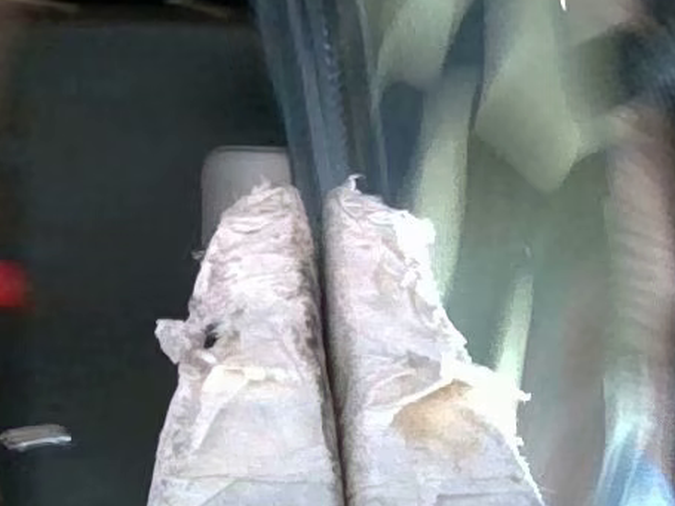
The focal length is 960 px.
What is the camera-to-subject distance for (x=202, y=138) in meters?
0.264

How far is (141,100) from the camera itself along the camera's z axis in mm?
270

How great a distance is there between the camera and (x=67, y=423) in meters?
0.291

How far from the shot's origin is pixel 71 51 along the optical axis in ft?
0.889

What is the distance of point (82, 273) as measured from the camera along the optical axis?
0.282m

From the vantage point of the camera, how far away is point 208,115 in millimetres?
268

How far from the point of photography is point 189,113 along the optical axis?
26.8 centimetres
